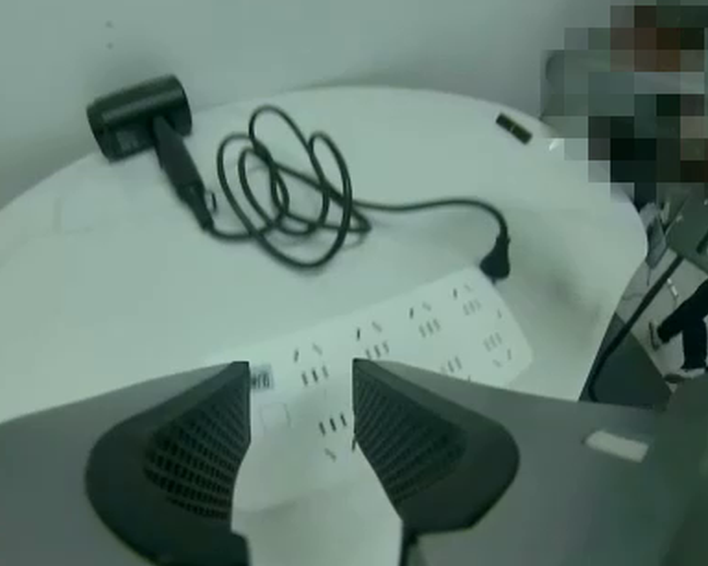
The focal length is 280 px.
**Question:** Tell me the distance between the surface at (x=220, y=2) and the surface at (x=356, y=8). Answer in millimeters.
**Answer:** 226 millimeters

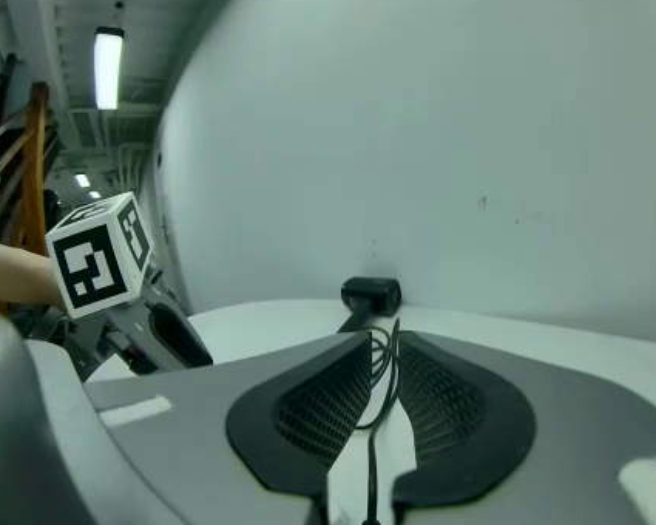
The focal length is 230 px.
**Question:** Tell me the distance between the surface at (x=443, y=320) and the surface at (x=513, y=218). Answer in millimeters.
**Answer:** 230 millimeters

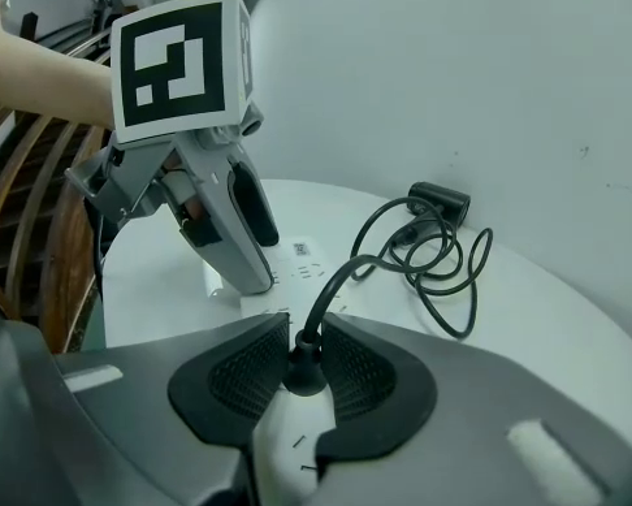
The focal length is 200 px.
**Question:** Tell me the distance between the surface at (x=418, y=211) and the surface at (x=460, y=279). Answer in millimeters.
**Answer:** 196 millimeters

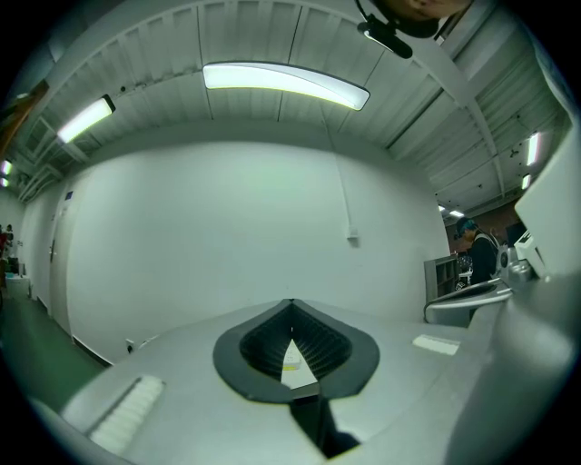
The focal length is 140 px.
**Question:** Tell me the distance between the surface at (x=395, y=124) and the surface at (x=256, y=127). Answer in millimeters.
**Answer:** 1650 millimeters

